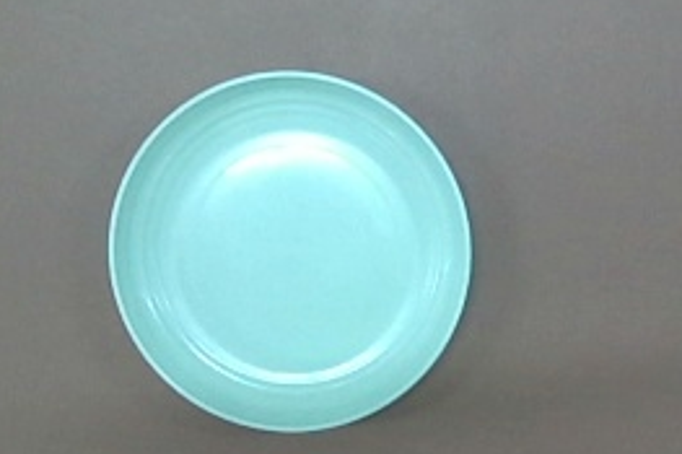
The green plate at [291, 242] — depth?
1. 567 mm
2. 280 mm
1
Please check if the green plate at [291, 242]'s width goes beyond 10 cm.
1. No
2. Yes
2
